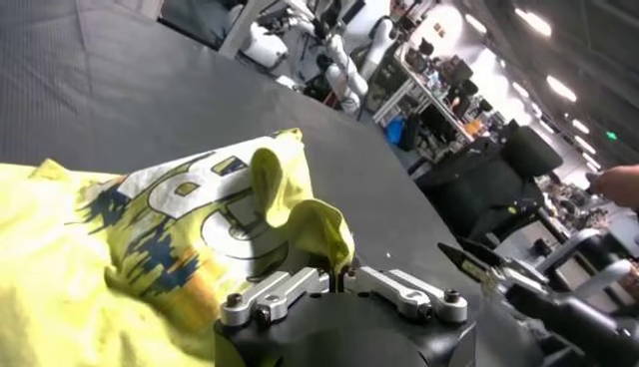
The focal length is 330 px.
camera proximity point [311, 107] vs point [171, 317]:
Point [171, 317]
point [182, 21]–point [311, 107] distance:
226.2 cm
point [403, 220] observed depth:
62.1 cm
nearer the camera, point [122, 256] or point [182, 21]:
Point [122, 256]
